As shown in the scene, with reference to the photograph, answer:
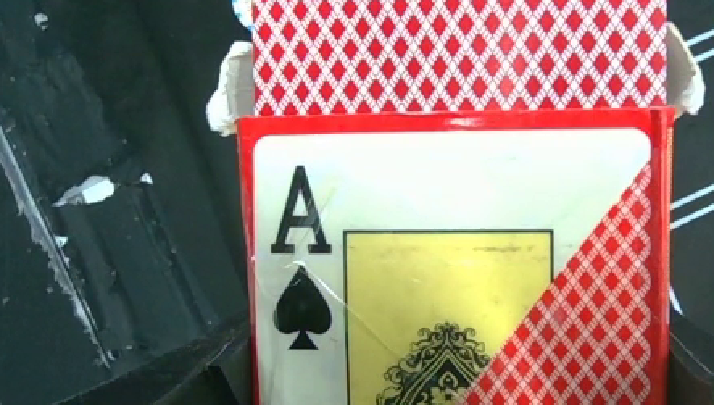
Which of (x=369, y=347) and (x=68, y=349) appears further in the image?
(x=68, y=349)

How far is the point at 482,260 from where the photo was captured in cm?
10.1

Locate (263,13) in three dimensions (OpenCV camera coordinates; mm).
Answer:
(-14, -29, 111)

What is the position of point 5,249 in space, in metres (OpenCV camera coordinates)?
(-0.174, 0.024, 0.383)

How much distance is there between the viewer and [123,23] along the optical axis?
0.38 meters

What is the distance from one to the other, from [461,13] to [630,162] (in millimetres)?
33

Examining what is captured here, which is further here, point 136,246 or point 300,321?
point 136,246

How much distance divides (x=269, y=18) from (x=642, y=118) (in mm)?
58

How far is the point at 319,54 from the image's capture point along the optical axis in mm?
108

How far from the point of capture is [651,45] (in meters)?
0.10

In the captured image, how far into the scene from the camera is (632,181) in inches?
3.74

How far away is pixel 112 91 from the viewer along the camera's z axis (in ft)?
1.25

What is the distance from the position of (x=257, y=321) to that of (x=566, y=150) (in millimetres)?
53

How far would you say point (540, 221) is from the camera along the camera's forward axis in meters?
0.10

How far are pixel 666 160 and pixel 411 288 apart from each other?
0.04 metres

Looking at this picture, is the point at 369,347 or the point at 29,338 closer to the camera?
the point at 369,347

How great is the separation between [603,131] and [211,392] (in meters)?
0.07

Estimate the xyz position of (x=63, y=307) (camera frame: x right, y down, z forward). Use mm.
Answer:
(-146, 53, 381)

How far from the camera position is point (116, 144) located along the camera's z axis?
380 mm

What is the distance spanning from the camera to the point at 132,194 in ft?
1.25

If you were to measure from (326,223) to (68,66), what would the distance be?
1.034 ft
